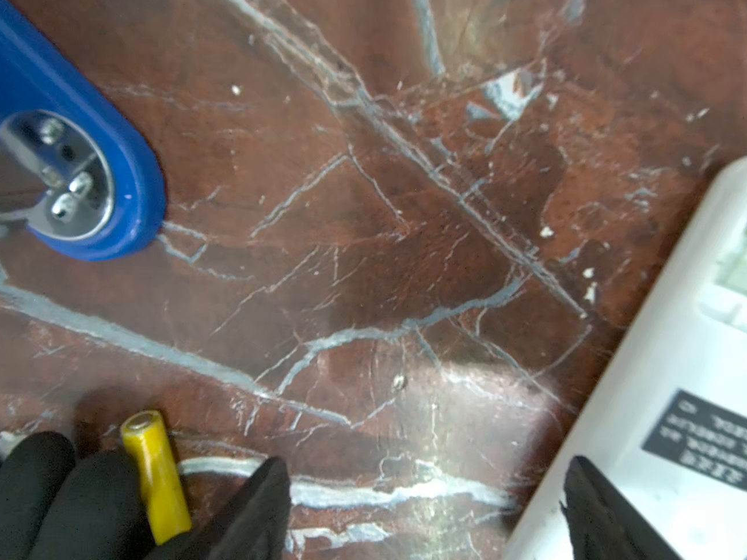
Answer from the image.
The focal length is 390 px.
Operator: Claim one: the glove sits left of the loose battery seen at (x=154, y=478). Claim two: the glove sits right of the loose battery seen at (x=154, y=478). Which claim is false, the second claim or the first claim?
Robot: the second claim
Operator: If a sheet were pulled sideways across the picture so it covered the glove before the loose battery seen at (x=154, y=478), which side would it come from, left or right?
Robot: left
